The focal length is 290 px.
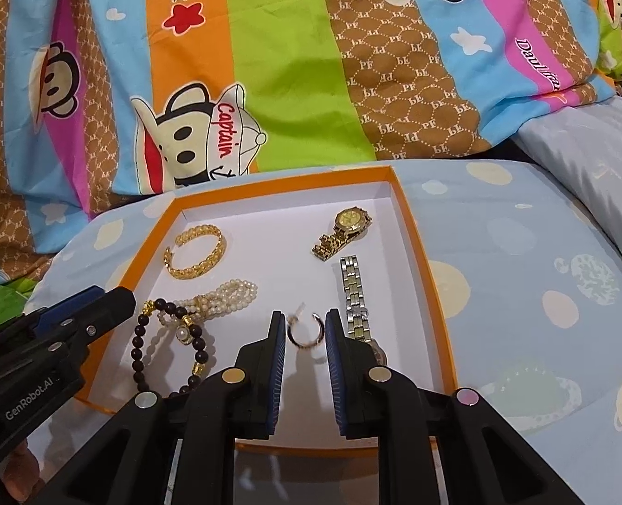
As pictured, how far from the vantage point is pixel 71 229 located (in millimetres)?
439

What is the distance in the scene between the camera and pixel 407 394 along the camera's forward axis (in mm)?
70

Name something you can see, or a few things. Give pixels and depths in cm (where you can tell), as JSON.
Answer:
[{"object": "orange-rimmed white tray", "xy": [418, 262], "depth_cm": 16.1}, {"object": "black bead bracelet", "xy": [137, 352]}, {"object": "pearl bracelet", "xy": [220, 297]}, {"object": "cushion", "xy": [558, 308]}, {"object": "silver watch", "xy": [356, 295], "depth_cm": 17.0}, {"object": "gold watch", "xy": [343, 233], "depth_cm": 21.0}]

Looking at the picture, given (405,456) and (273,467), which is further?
(273,467)

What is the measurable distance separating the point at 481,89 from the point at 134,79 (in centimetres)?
49.2

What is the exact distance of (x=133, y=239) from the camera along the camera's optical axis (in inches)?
10.94

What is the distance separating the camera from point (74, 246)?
0.310 m

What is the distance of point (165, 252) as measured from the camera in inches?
9.26

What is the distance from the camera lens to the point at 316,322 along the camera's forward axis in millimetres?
168

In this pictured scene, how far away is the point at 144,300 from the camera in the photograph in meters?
0.203

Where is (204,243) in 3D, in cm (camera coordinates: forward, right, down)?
(24.2, -9.4, -0.8)

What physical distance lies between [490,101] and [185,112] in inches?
16.03

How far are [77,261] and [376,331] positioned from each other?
358mm

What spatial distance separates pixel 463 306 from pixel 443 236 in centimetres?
6.3

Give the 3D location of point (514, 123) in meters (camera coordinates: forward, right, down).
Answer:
(0.258, 0.247, -0.155)

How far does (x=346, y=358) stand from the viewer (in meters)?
0.090

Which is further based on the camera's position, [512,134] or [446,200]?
[512,134]

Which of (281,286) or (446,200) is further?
(446,200)
